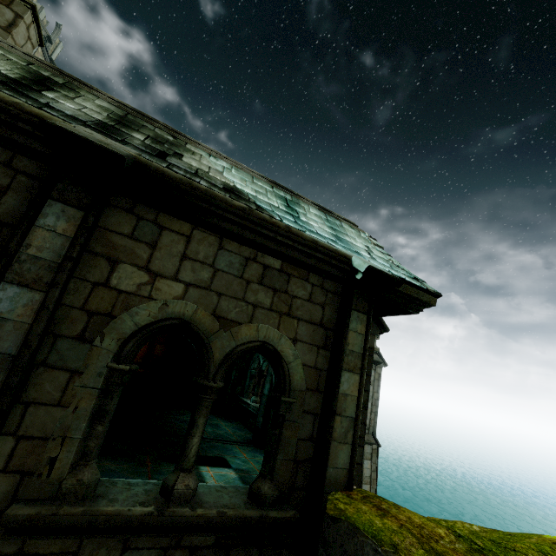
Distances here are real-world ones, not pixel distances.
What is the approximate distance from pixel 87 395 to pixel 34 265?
1349 mm

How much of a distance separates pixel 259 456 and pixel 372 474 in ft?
41.1

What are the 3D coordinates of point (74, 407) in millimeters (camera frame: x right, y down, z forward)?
(-1961, 1242, 2676)

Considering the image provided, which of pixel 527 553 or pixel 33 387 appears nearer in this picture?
pixel 33 387

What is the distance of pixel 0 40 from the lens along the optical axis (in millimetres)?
4125

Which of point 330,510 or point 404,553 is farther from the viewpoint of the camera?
point 330,510

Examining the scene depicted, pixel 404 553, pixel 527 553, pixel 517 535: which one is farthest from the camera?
pixel 517 535

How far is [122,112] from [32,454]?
4.67m

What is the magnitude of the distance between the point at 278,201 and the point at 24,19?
16.5 ft

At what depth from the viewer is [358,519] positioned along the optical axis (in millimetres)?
2854

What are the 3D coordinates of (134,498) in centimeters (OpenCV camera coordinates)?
(-145, 222, 280)

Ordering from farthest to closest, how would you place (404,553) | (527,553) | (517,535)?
(517,535), (527,553), (404,553)

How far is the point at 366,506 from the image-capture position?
3193 millimetres

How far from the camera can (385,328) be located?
7.38m

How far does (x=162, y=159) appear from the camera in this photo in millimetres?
3869

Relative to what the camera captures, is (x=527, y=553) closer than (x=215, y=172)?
Yes

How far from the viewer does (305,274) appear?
413cm

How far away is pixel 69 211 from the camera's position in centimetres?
282

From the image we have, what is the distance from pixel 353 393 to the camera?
155 inches

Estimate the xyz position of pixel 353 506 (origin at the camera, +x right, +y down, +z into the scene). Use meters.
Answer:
(0.85, 2.59, 3.15)

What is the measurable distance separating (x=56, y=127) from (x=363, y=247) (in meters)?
4.97

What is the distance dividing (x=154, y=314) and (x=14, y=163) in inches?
80.2

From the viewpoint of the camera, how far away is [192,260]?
3.43 m
